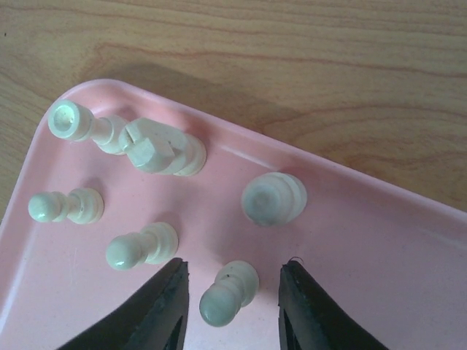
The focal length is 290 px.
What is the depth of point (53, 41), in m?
0.143
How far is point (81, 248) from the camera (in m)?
0.128
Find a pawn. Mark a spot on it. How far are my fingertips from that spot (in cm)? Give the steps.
Where the fingertips would meet: at (236, 275), depth ≈ 9.5 cm
Pawn: at (236, 286), depth ≈ 9.1 cm
Forward = object depth - fingertip depth = 9.1 - 9.5 = -0.4 cm
Right of the fingertips ≈ 0.0 cm
Down from the fingertips ≈ 0.2 cm
Straight-line distance = sqrt(forward^2 + right^2 + down^2) = sqrt((-0.4)^2 + 0.0^2 + 0.2^2) = 0.4 cm
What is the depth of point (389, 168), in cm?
9.7
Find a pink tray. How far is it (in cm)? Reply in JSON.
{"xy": [383, 247], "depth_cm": 9.4}
